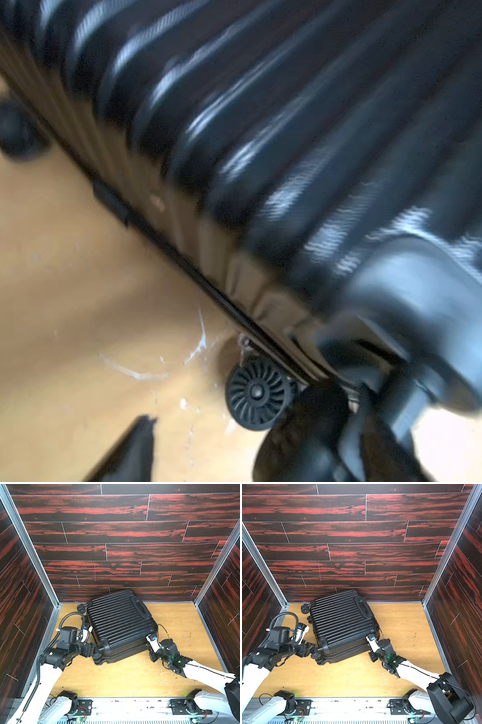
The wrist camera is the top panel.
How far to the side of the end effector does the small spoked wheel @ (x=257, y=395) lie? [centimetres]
1.2 cm to the right
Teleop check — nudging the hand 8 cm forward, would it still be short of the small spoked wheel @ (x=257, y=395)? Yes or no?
yes
